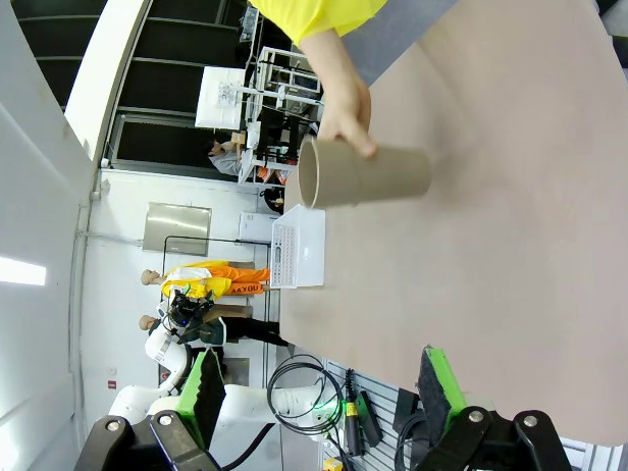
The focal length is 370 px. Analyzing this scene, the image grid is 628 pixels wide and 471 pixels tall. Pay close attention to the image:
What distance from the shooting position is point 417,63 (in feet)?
1.938

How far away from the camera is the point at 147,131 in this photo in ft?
14.405

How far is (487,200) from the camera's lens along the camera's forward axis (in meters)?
0.426

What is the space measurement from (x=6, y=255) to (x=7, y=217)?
28.5cm

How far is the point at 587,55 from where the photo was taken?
0.275m

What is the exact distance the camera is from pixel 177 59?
180.40 inches

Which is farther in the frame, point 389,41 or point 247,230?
point 247,230

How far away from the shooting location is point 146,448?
0.084m

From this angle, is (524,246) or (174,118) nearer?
(524,246)

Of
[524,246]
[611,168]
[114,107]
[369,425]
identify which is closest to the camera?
[611,168]

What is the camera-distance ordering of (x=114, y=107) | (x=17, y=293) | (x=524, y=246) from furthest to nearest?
(x=114, y=107)
(x=17, y=293)
(x=524, y=246)

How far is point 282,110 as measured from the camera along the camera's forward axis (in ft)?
10.991

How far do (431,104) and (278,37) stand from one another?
5217mm

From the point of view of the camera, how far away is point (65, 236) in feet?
10.846

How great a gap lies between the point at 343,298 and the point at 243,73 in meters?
3.078

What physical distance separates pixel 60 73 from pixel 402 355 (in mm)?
5175

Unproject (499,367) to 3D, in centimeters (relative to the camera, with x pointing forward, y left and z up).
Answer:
(37.4, -21.5, -15.1)

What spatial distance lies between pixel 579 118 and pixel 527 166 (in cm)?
8.7

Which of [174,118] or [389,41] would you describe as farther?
[174,118]

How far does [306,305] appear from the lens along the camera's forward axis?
3.373 feet

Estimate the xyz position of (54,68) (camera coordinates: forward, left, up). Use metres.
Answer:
(3.658, 3.393, 2.220)

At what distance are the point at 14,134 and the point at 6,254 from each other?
2.921ft

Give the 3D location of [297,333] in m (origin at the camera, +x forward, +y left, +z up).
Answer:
(1.086, 0.051, -0.295)
